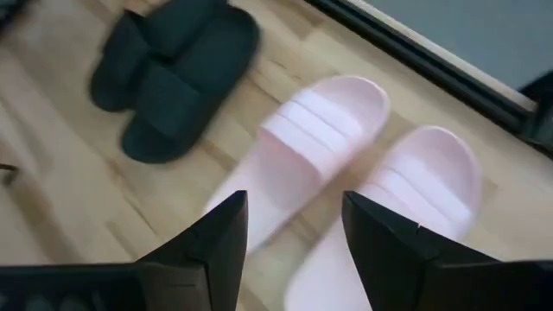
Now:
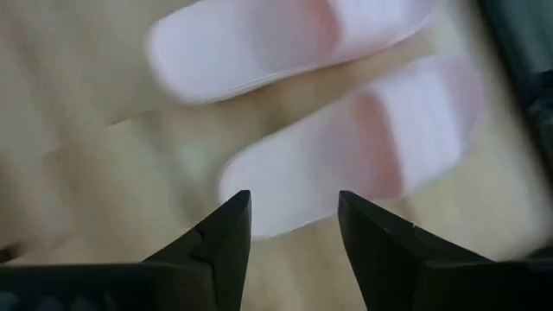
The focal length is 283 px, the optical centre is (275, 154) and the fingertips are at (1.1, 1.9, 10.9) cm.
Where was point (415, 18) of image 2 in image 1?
[373, 119]
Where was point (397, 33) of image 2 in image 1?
[366, 137]
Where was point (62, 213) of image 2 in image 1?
out of view
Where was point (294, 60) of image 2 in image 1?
[295, 195]
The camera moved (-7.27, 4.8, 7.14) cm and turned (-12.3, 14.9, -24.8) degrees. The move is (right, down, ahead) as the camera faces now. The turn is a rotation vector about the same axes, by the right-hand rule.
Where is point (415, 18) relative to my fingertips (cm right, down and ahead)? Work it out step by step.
In image 1: (373, 119)
Lens distortion: small
Without the rotation = (373, 119) rotated by (12.3, -14.9, 24.8) degrees = (318, 89)
Shift in x = 318 - 415 = -97 px
Pixels from centre = 318 - 275 = 43 px
Depth = (focal length · move right - pixels from centre · move ahead) / shift = (283 · (-7.27) - 43 · 7.14) / (-97) = (-2057.41 - 307.02) / (-97) = -2364.43 / (-97) = 24.4 cm
Right of the camera ≈ 12.2 cm
Down from the camera ≈ -11.9 cm
Offset = (right, down, depth) - fingertips = (12.2, -11.9, 24.4) - (1.1, 1.9, 10.9) = (11.1, -13.8, 13.5) cm
Would the fingertips close on that exact spot? no
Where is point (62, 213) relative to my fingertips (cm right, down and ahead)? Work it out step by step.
In image 1: out of view, so can't triangulate
Estimated depth ≈ 23.1 cm
Right of the camera ≈ -17.7 cm
Down from the camera ≈ 4.9 cm
Offset = (right, down, depth) - fingertips = (-17.7, 4.9, 23.1) - (1.1, 1.9, 10.9) = (-18.8, 3.0, 12.2) cm
Would the fingertips close on that exact spot? no
